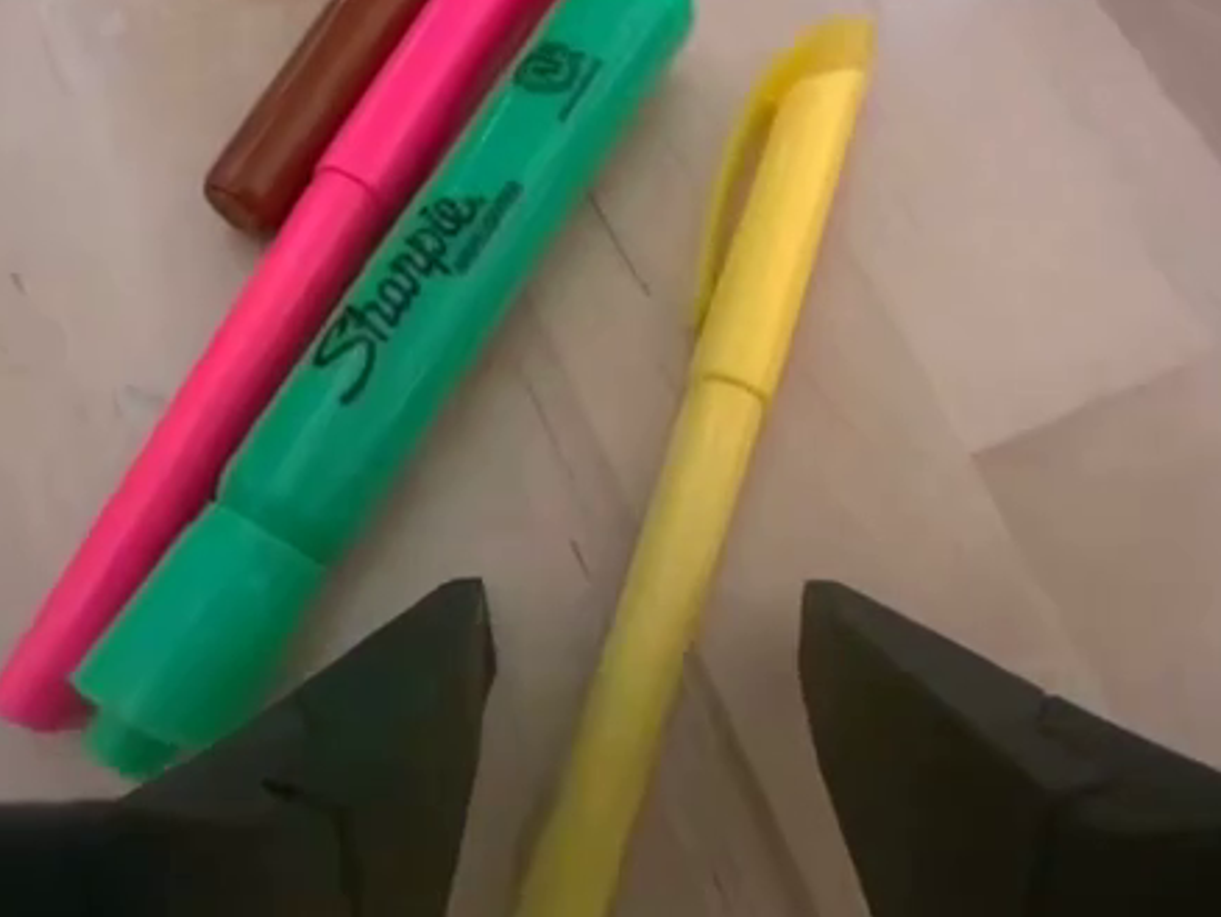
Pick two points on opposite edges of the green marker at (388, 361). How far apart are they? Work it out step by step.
Actual span: about 1.5 cm
Edges: (330, 320), (444, 401)
Span in pixels = sqrt((444 - 330)^2 + (401 - 320)^2) = 140 px
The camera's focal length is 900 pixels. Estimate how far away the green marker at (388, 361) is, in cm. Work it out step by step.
Depth = focal length * actual span / span in pixels = 900 * 1.5 / 140 = 9.6 cm
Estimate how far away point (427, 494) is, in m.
0.111
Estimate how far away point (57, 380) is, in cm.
11.0
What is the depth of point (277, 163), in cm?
11.1
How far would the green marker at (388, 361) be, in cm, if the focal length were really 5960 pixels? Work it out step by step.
Depth = focal length * actual span / span in pixels = 5960 * 1.5 / 140 = 63.9 cm
